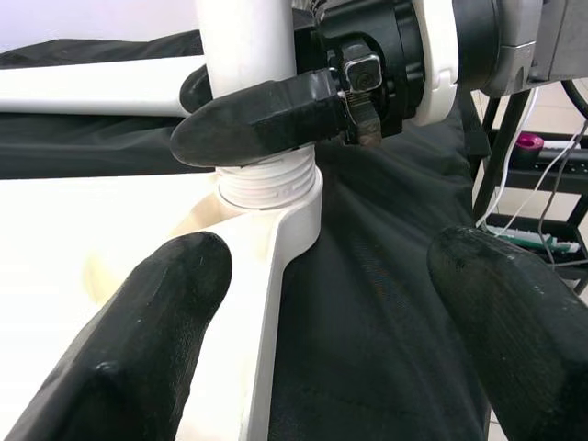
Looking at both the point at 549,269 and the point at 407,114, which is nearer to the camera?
the point at 549,269

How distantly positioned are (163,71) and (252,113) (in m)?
0.244

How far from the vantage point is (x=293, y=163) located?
0.160m

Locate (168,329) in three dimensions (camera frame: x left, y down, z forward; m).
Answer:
(0.023, 0.019, 0.064)

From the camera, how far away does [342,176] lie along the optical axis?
9.76 inches

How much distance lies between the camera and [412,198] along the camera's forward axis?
0.226 meters

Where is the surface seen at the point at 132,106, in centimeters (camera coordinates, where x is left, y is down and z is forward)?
(13.7, -9.3, 30.8)

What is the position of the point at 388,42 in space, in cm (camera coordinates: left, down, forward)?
(-3.0, -6.0, 12.6)

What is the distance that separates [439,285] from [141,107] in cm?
28.9

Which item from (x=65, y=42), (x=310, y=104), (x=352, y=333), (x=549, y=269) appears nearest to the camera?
(x=549, y=269)

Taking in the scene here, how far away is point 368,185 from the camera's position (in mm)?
238

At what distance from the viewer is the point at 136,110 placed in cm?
30.7

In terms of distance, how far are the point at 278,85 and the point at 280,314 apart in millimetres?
100

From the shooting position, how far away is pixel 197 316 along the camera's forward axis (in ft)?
0.257

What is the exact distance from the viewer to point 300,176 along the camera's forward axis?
16.7 centimetres

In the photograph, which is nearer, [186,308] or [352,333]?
[186,308]

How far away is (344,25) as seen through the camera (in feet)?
0.424

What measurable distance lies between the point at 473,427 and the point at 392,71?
0.421 ft

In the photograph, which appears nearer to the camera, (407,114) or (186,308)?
(186,308)

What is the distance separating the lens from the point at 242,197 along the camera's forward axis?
0.170m

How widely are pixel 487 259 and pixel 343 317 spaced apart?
0.102 meters

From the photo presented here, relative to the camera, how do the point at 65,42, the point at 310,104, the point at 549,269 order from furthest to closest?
1. the point at 65,42
2. the point at 310,104
3. the point at 549,269

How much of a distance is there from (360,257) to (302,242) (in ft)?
0.107
